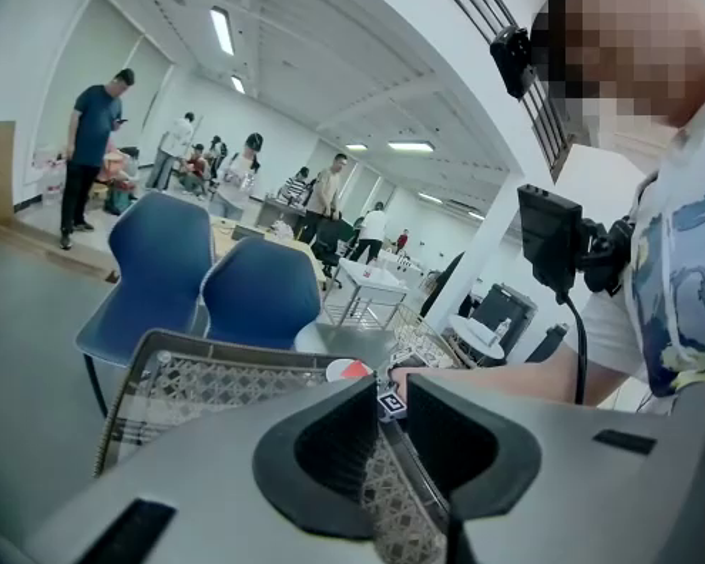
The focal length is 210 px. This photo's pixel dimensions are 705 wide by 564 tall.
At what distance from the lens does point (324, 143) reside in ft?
17.406

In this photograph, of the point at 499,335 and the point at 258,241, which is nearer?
the point at 258,241

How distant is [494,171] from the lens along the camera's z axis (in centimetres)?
267.2

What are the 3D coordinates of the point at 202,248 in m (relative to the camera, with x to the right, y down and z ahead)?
(-0.589, -0.124, 0.773)

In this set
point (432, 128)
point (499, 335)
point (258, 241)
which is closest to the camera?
point (258, 241)

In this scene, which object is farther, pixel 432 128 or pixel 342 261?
pixel 432 128

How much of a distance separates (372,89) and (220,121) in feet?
13.906

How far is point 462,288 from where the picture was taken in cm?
245.8

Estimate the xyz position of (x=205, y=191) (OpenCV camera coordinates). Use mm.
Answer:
(-3194, -1871, 4046)

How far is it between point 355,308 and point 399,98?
252.5cm

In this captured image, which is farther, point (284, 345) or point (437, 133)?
point (437, 133)

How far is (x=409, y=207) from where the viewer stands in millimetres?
5558

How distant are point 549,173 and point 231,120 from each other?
671.3 cm

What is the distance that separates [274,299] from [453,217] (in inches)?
200.39

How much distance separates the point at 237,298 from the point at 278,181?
5.690m

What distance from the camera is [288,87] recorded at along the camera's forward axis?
3.319 metres

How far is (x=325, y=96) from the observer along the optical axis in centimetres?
318.5

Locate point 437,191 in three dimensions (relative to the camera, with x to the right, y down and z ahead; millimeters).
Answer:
(2019, -2193, 4640)

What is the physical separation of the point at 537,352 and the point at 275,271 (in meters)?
2.463

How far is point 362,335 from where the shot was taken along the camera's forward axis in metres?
2.117

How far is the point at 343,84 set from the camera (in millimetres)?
2541

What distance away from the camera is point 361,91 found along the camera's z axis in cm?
256.7

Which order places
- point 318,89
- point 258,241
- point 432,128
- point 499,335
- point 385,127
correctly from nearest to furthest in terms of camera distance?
1. point 258,241
2. point 499,335
3. point 432,128
4. point 318,89
5. point 385,127
